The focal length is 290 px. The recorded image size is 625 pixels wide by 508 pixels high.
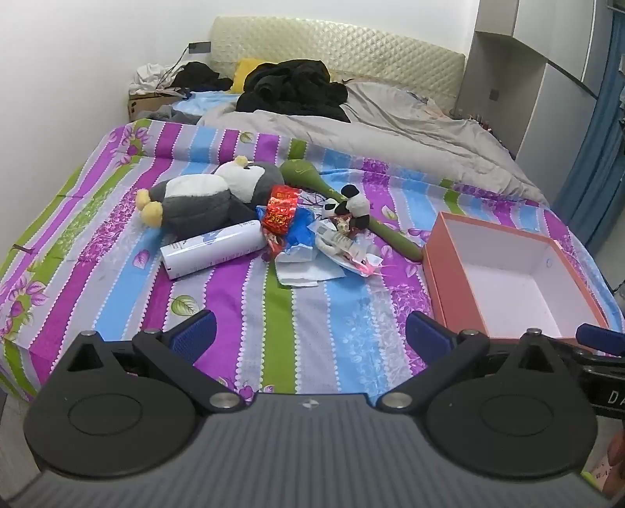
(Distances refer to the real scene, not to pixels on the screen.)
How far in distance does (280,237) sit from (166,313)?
0.254 meters

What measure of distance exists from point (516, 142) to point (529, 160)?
17.8 cm

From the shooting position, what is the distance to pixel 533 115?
1.471 meters

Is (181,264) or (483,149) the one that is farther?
(483,149)

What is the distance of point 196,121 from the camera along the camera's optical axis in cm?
100.8

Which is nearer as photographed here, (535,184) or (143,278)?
(143,278)

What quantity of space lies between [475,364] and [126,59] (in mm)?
2080

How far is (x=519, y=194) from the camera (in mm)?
892

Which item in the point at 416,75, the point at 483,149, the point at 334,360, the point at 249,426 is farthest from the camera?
the point at 416,75

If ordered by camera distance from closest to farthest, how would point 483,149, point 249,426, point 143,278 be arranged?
point 249,426 < point 143,278 < point 483,149

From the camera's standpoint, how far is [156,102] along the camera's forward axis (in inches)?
58.56

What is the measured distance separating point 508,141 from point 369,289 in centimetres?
208.8

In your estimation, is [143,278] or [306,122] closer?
[143,278]

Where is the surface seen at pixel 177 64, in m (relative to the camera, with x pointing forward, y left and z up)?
(1.571, 0.922, 1.252)

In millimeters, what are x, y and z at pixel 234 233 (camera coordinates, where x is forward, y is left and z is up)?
(530, 144, 25)

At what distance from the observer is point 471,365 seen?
0.237 feet

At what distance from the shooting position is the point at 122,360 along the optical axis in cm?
7.4

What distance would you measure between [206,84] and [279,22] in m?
0.664

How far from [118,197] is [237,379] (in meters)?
0.591

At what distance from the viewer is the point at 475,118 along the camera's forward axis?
193.6cm

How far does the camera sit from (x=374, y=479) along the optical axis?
37 mm

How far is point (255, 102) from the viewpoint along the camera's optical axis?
106.9 cm

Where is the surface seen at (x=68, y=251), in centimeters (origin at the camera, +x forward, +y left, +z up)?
(47.9, 53.6, -0.9)
